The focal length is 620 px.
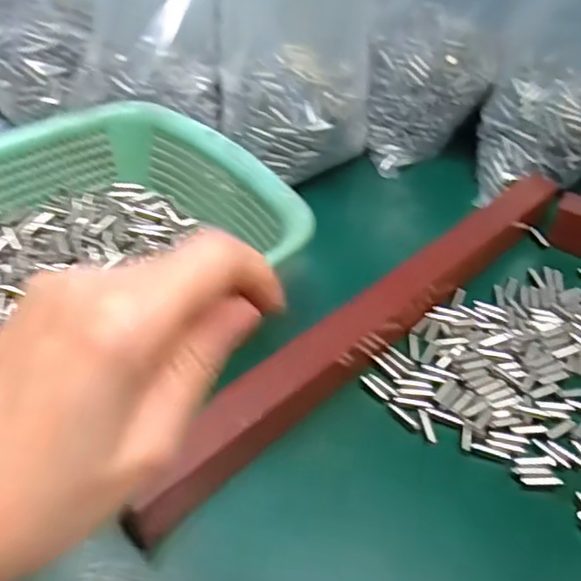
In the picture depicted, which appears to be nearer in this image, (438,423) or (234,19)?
(438,423)

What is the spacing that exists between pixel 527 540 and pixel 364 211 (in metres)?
0.353

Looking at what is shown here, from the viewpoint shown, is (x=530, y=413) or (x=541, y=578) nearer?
(x=541, y=578)

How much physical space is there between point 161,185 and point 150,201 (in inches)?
0.77

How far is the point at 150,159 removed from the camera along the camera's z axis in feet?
1.619

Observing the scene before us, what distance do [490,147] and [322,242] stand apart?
7.03 inches

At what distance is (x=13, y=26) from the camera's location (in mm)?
537

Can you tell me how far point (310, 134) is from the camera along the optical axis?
1.583ft

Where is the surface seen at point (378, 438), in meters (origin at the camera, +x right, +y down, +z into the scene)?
(0.051, 0.085, 0.360)

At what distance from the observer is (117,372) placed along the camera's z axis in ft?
0.516

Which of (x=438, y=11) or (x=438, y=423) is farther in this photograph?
(x=438, y=11)

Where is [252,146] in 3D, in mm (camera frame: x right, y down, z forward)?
(-31, -116, 496)

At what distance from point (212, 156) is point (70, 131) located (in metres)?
0.109

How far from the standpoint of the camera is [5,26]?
0.539 meters

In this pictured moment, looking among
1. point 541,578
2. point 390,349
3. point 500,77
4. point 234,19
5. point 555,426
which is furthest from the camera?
point 500,77

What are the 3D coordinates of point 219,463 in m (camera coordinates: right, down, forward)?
(-0.035, 0.085, 0.312)

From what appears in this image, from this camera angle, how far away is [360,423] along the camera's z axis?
365 mm

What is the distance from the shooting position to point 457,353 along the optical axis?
39.7 centimetres

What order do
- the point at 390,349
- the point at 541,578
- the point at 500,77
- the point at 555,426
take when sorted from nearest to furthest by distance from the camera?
the point at 541,578 → the point at 555,426 → the point at 390,349 → the point at 500,77

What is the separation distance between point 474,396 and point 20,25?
485mm

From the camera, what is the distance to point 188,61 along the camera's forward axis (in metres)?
0.533

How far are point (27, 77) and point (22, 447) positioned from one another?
48.0 centimetres

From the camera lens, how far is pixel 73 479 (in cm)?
15.7
